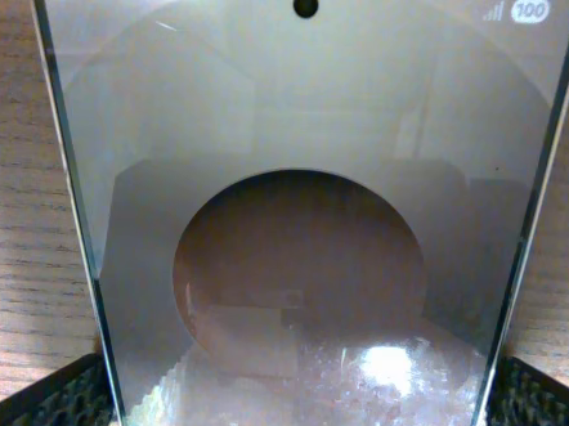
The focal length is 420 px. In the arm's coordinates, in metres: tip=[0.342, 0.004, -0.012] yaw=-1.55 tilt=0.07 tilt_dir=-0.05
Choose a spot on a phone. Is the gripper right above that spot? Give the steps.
Phone: at (300, 193)
Going straight down, the gripper lands at: (299, 379)
Gap right in the picture ≈ -0.001 m
Gap up in the picture ≈ 0.047 m
Picture right, in the arm's axes = (cos(yaw), sin(yaw)) = (cos(-1.55), sin(-1.55)) = (0.021, -1.000)
Picture up, in the arm's axes = (-sin(yaw), cos(yaw)) = (1.000, 0.021)
Move = gap right × picture right + gap up × picture up = -0.001 × (0.021, -1.000) + 0.047 × (1.000, 0.021) = (0.047, 0.002) m
Target = tip + move = (0.342, 0.004) + (0.047, 0.002) = (0.389, 0.006) m
Distance to move = √(0.047² + 0.002²) = 0.047 m
Lined up (within 0.02 m)? 0.047 ≥ 0.02, so no
